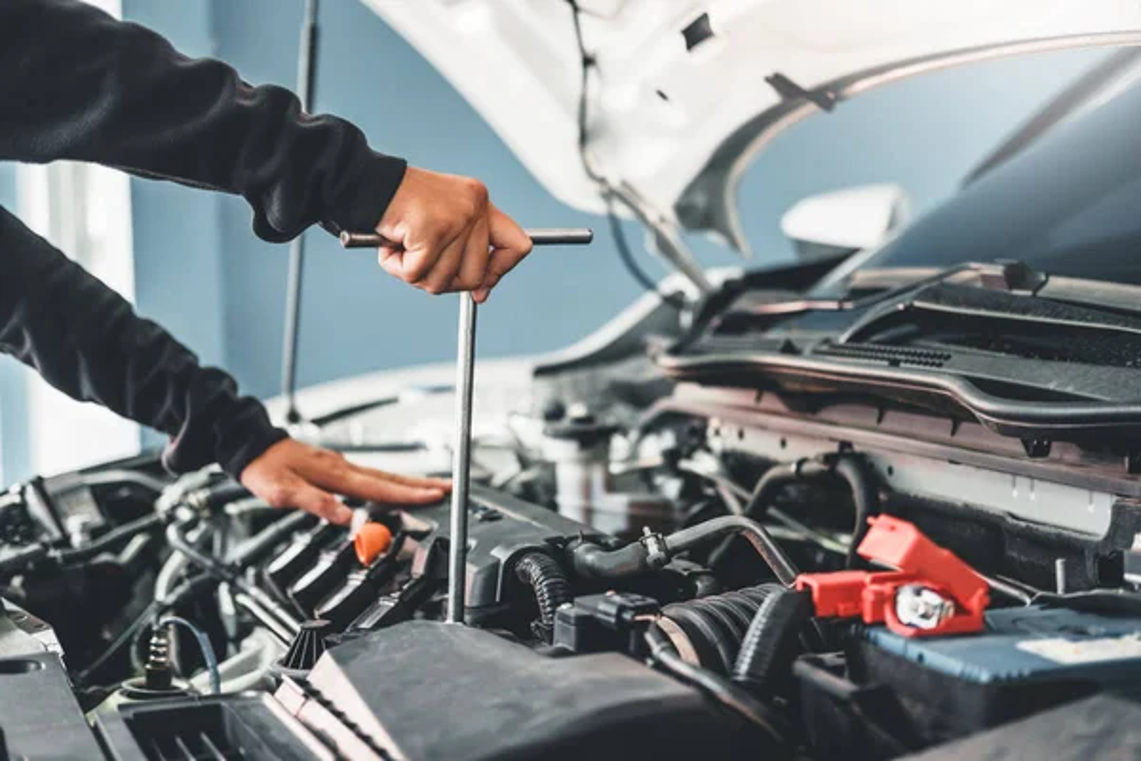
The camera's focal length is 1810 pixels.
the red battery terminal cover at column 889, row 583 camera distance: 1.13 metres.
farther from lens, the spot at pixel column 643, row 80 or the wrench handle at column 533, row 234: The spot at pixel column 643, row 80.
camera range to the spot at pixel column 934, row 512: 1.54 metres.
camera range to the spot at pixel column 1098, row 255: 1.55 metres.
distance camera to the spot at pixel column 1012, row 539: 1.44 metres.
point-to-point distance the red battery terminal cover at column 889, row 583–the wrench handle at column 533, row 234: 0.44 metres.
